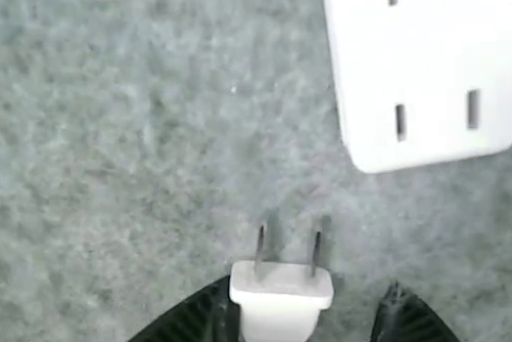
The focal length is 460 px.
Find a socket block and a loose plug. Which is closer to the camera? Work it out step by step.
Socket block: pixel (429, 65), depth ≈ 7.6 cm
Loose plug: pixel (281, 290), depth ≈ 10.7 cm
Compare the depths: 7.6 < 10.7
Answer: socket block
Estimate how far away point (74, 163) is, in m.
0.106
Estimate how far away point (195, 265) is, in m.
0.118
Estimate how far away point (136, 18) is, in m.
0.092
